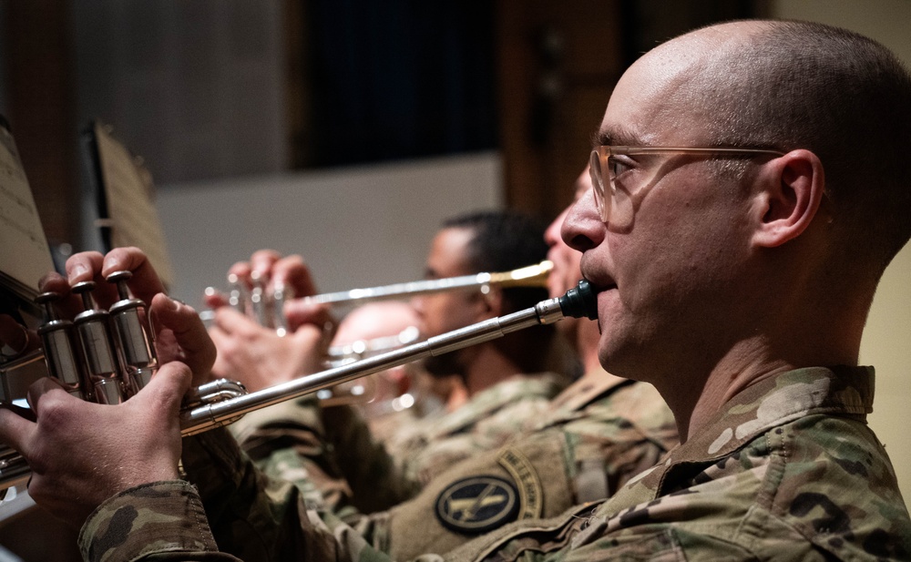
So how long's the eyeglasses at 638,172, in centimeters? Approx. 13 cm
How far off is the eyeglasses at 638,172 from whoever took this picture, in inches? Approx. 40 in
